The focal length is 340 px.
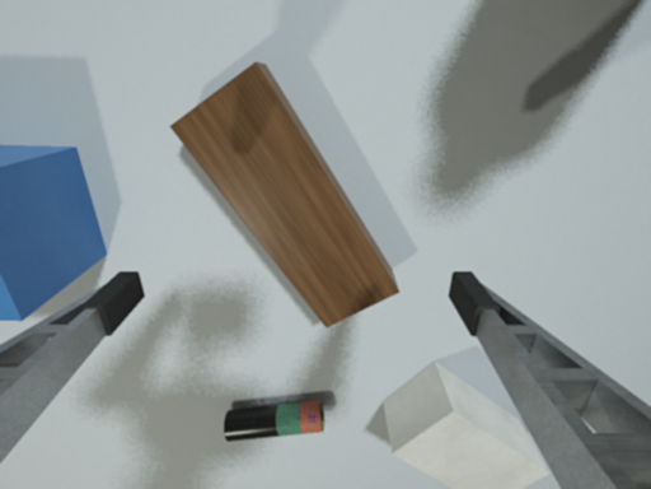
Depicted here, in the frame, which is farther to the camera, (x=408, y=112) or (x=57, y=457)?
(x=57, y=457)

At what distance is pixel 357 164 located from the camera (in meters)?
0.18

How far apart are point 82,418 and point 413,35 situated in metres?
0.34

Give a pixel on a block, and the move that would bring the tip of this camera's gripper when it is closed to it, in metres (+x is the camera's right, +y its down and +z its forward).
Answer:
(286, 194), offset (-0.008, -0.036, 0.047)

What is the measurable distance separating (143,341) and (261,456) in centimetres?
14.1

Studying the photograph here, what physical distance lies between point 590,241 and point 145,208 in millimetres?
252

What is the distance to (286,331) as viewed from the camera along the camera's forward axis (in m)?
0.23

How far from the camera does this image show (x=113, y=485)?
30.3 centimetres

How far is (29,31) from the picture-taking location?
0.15 meters

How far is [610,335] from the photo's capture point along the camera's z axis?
223 millimetres

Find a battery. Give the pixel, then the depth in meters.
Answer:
(274, 420), 0.238 meters

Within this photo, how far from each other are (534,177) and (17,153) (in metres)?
0.25

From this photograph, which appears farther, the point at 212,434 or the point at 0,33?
the point at 212,434

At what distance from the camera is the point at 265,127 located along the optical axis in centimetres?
14.5

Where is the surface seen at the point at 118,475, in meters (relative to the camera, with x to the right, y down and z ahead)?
(-0.181, 0.202, 0.297)

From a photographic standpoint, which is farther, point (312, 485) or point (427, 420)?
point (312, 485)

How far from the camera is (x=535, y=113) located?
16.5cm

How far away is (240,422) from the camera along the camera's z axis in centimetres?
24.1

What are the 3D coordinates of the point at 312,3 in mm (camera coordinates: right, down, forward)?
(-6, -104, 147)
